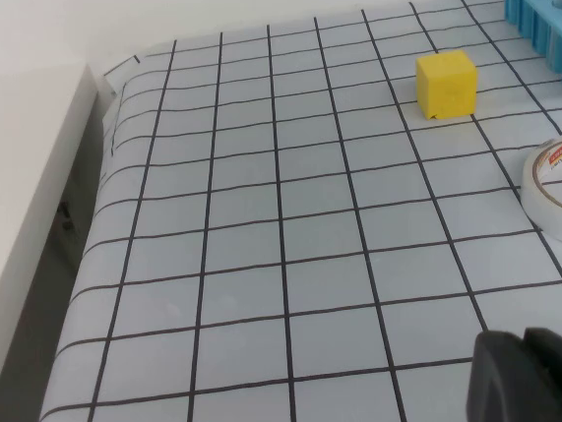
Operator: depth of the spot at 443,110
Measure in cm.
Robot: 45 cm
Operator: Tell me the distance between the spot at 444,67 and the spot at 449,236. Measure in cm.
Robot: 15 cm
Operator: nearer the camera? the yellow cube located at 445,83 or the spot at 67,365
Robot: the spot at 67,365
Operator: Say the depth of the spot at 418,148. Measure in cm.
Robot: 43 cm
